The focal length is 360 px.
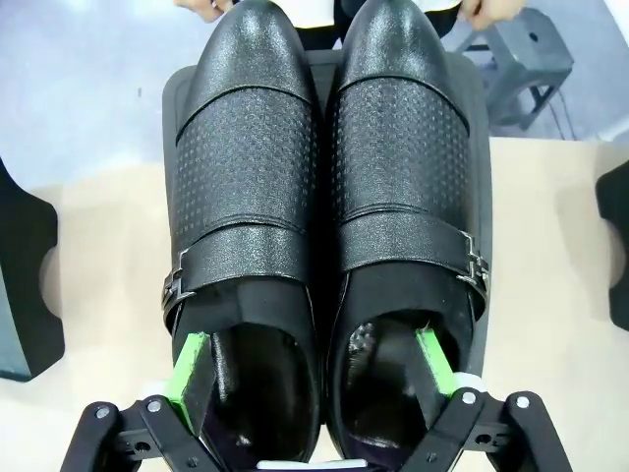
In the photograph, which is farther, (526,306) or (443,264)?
(526,306)

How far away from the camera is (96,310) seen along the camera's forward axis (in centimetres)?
30.8

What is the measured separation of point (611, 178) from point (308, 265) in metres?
0.36

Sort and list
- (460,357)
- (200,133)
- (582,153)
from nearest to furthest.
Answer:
(460,357), (200,133), (582,153)

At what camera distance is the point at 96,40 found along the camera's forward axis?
1155 millimetres

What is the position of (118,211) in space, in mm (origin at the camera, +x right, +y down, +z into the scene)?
(-196, -30, 320)

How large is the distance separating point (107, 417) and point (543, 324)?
35.9 cm

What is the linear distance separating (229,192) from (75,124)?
1.38 m

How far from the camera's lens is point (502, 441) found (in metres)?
0.08

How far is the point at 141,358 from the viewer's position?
30.2cm

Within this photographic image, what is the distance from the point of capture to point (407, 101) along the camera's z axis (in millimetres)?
148

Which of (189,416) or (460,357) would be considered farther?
(460,357)

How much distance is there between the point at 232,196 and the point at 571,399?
0.39 meters

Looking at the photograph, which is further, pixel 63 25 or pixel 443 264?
pixel 63 25

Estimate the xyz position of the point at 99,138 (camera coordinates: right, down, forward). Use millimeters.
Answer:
(-777, -374, 1094)

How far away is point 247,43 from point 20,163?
152.9 cm

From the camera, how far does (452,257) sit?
0.427ft

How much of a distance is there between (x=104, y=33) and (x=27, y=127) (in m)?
0.52

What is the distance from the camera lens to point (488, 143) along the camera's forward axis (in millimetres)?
210

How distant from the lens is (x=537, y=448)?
0.07 metres

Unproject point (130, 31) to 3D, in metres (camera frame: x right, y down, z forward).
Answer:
(-0.757, -0.862, 1.151)

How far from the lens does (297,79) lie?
0.528 feet

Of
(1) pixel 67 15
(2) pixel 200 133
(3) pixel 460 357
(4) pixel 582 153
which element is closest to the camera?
(3) pixel 460 357
